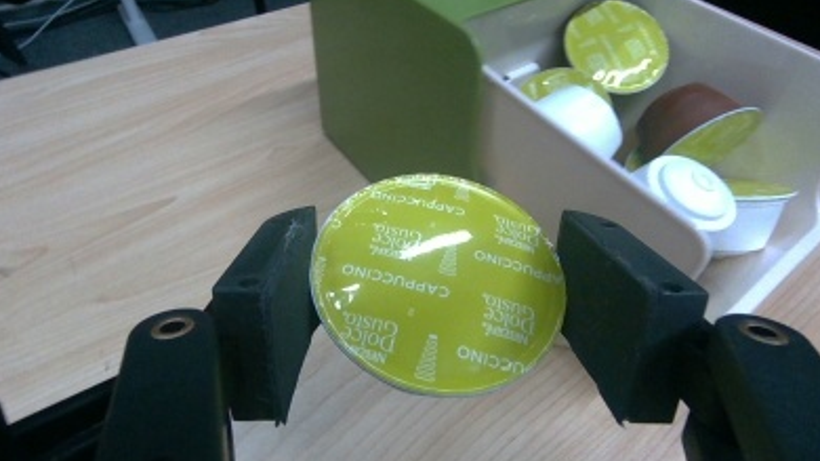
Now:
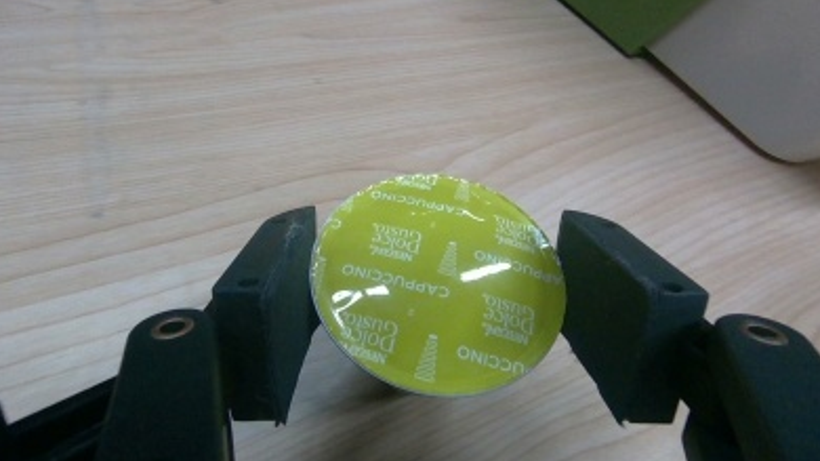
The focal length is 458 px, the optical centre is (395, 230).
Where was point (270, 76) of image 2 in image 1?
[57, 373]
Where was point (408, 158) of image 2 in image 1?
hidden
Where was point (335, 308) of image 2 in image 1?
moved
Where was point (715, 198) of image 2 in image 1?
[496, 414]
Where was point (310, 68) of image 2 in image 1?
[101, 347]
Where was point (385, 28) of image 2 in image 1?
[185, 265]
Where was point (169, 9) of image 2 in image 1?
out of view
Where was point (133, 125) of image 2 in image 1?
out of view
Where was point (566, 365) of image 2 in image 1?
out of view
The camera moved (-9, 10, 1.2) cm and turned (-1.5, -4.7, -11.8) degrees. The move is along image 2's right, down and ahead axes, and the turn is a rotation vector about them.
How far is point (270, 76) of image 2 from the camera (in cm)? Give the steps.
Match in image 1: (57, 373)
Lens distortion: small
Without the rotation = (57, 373) rotated by (1.5, 4.7, 11.8) degrees = (94, 289)
Parallax in y = 289 - 76 = 213 px
Pixels from centre = 289 - 230 = 59 px
Depth = (focal length * move down - pixels from centre * move ahead) / parallax = (458 * 10 - 59 * 1.2) / 213 = (4580 - 70.8) / 213 = 4509.2 / 213 = 21.2 cm
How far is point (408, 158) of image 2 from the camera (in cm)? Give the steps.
Match in image 1: hidden, so can't triangulate
Estimated depth ~ 18.8 cm
